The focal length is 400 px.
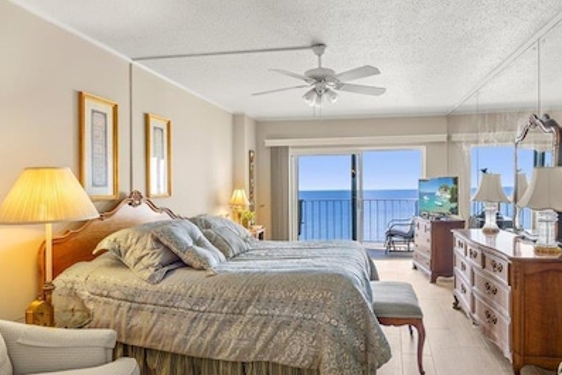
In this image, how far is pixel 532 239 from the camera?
124 inches

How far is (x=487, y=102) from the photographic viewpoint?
476 cm

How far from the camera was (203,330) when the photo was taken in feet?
7.96

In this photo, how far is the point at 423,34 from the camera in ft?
10.4

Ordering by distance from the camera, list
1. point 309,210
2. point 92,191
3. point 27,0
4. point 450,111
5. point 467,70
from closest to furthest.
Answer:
point 27,0 < point 92,191 < point 467,70 < point 450,111 < point 309,210

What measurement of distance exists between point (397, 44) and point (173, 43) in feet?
6.25

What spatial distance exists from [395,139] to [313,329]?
15.8ft

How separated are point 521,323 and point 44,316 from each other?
297cm

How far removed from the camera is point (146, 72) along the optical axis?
4.25 m

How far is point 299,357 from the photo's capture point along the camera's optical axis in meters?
2.28

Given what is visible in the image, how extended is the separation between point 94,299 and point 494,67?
407 centimetres

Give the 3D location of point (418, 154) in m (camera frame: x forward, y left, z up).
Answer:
(6.68, -2.37, 0.55)

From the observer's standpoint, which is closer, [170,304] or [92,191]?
[170,304]

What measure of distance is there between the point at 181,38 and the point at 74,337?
2.43 meters

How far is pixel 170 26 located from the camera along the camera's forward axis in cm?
319

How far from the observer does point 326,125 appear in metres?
6.77

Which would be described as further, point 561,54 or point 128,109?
point 128,109

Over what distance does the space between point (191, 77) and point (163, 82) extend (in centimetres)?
32

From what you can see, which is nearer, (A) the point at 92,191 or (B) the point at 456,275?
(A) the point at 92,191

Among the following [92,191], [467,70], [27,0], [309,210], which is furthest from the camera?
[309,210]

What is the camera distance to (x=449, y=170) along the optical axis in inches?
250

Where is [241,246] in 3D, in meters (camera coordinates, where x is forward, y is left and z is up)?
(3.75, 0.36, -0.56)

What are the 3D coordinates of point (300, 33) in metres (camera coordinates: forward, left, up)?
(3.21, -0.17, 1.21)
